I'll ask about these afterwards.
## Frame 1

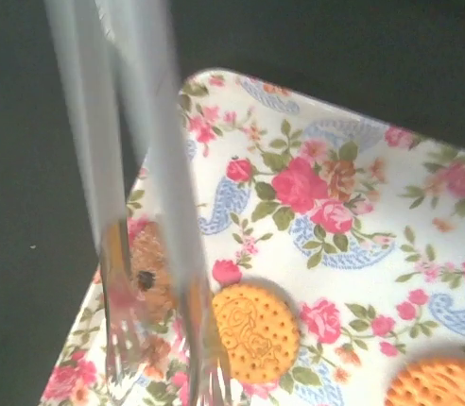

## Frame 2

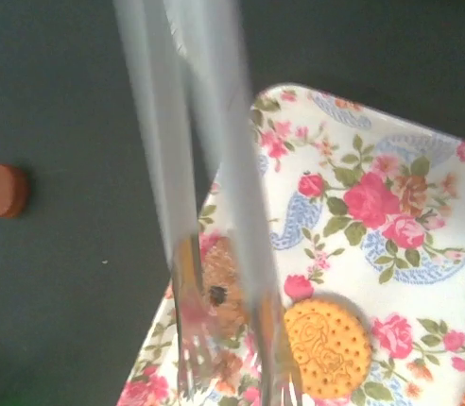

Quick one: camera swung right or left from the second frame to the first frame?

right

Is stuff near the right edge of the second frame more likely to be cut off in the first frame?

no

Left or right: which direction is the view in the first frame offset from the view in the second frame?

right

